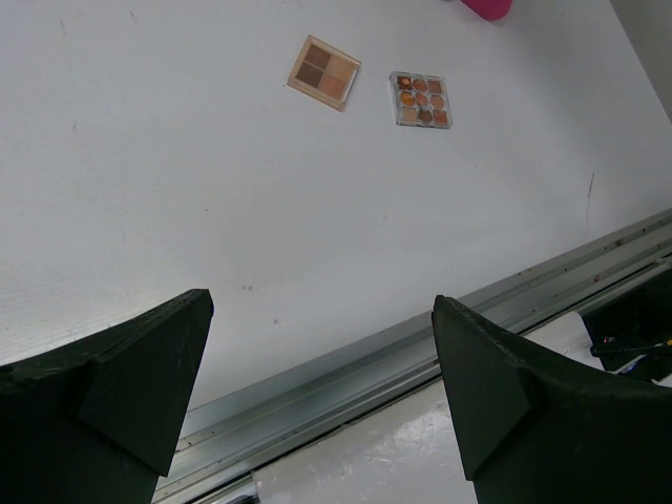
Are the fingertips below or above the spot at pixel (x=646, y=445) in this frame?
The fingertips appear above the spot at pixel (x=646, y=445) in the frame.
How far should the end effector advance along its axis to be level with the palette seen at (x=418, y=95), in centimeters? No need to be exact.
Approximately 38 cm.
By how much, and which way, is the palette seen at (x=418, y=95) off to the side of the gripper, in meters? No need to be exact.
Best guess: 0.10 m to the right.
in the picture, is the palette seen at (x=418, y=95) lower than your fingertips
No.
